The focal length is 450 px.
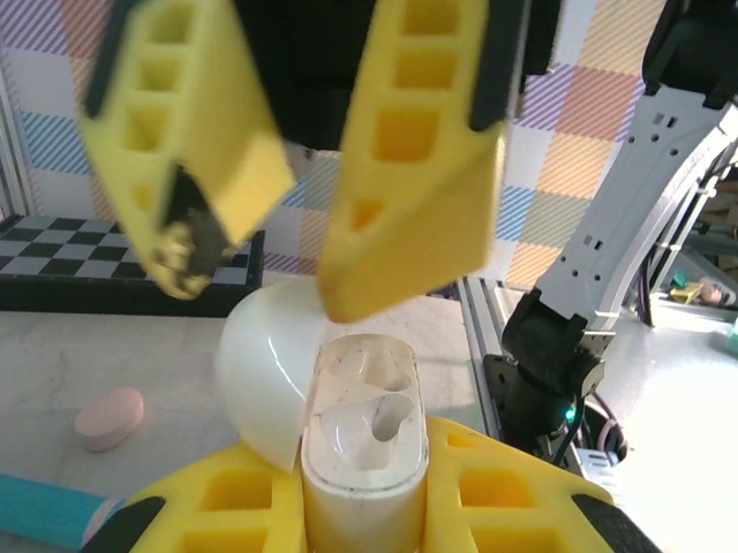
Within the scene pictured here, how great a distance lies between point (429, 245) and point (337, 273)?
0.054 feet

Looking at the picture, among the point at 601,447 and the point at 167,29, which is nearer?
the point at 167,29

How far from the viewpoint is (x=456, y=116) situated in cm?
6.9

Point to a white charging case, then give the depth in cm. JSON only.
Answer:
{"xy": [360, 461], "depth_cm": 6.4}

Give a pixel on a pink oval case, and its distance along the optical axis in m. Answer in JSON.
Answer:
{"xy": [110, 417], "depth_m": 0.390}

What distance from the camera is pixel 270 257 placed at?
2.523 feet

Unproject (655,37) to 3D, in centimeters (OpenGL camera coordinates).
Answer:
(22.8, 18.7, -34.8)

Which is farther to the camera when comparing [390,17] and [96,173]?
[96,173]

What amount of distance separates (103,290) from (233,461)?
549 mm

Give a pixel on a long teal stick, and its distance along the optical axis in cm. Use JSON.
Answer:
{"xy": [46, 513], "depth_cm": 30.6}

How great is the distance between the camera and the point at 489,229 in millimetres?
79

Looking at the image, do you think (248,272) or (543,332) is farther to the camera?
(248,272)

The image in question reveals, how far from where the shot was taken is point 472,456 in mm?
71

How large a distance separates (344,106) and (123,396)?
0.385 m

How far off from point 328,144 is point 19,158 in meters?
0.784

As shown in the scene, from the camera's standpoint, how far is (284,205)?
0.726m

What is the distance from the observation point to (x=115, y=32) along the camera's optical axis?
9.2cm

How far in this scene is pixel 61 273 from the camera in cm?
53.6

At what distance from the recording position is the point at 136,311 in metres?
0.554

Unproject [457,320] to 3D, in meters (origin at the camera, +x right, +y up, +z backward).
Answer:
(0.134, -0.061, -0.642)
